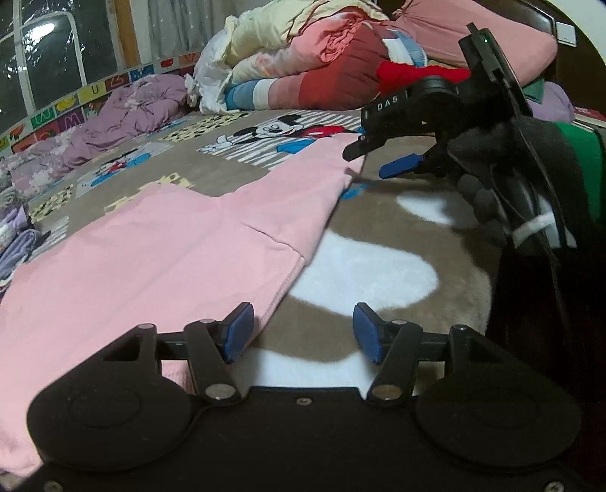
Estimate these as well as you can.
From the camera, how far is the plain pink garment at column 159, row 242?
About 0.249 m
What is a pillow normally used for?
It is used to support the head while resting or sleeping.
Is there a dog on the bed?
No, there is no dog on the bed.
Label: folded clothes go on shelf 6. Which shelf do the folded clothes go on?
Shelf 6
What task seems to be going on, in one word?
Folding
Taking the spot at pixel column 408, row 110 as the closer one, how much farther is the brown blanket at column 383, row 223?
About 0.070 m
